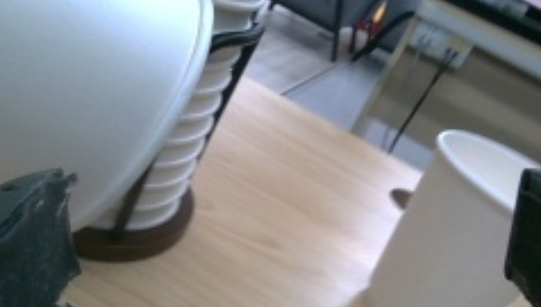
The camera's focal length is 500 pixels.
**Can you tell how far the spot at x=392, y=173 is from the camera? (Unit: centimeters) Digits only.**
49.0

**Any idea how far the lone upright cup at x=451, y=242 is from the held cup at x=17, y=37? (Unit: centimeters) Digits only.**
21.6

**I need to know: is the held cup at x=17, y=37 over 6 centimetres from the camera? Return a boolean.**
true

